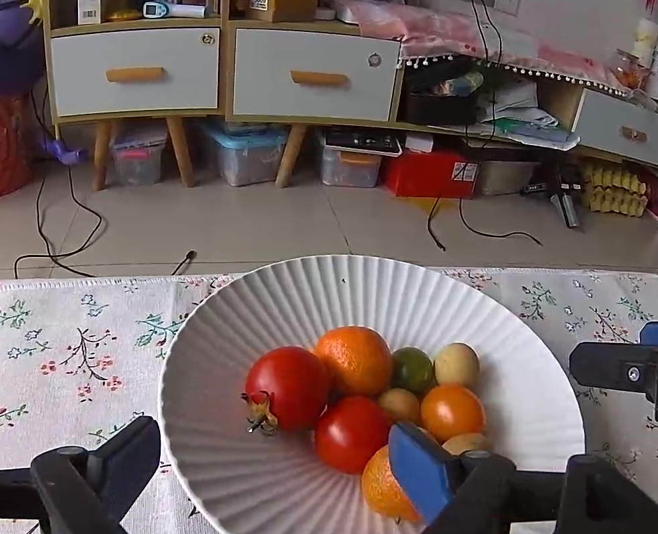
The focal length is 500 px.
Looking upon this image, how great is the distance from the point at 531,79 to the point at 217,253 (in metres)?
0.901

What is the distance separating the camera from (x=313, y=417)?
0.696 ft

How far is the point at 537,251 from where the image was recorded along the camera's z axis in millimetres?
1103

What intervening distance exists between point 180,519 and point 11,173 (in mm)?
1118

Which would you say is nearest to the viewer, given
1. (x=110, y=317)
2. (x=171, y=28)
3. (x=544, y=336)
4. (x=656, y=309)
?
(x=110, y=317)

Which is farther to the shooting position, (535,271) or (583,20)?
(583,20)

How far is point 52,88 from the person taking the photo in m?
0.869

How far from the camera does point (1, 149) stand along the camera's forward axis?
3.131 ft

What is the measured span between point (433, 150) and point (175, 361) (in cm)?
106.5

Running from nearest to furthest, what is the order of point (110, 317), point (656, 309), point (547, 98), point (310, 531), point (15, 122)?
point (310, 531) < point (110, 317) < point (656, 309) < point (15, 122) < point (547, 98)

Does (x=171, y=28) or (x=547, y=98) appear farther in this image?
(x=547, y=98)

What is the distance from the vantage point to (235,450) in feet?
0.644

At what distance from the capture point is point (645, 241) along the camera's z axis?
4.244 feet

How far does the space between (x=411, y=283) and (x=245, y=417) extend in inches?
5.23

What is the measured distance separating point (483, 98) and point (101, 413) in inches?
44.69

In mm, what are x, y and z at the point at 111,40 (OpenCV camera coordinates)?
(-416, -463, 849)

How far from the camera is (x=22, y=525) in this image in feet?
0.553

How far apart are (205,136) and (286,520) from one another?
1.079 meters

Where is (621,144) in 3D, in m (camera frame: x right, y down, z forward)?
(0.853, -0.368, 1.231)

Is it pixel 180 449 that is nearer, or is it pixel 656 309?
pixel 180 449

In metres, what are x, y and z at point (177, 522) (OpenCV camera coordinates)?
(-0.064, 0.110, 0.188)

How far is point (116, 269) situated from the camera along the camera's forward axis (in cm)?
84.2

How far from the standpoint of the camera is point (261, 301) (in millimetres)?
267
